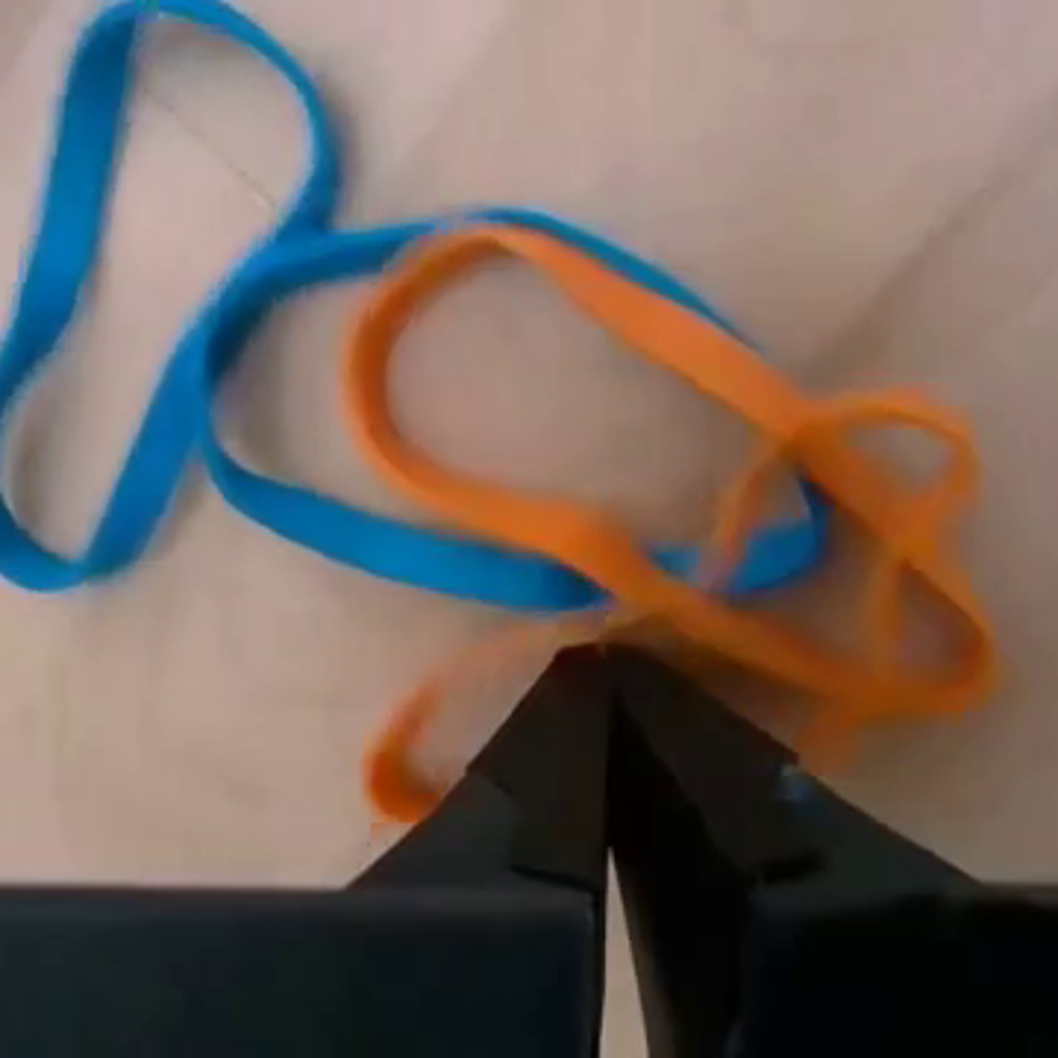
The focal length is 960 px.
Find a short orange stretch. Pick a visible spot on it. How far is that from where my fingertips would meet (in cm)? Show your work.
Where the fingertips would meet: at (607, 704), depth ≈ 11.0 cm
Short orange stretch: at (868, 689), depth ≈ 9.6 cm
Forward = object depth - fingertip depth = 9.6 - 11.0 = -1.4 cm
Right of the fingertips ≈ 2.5 cm
Down from the fingertips ≈ -0.4 cm
Distance = √(forward² + right² + down²) = √((-1.4)² + 2.5² + (-0.4)²) = 2.9 cm
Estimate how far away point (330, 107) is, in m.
0.100
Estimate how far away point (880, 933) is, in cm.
4.4
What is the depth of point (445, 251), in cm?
9.6
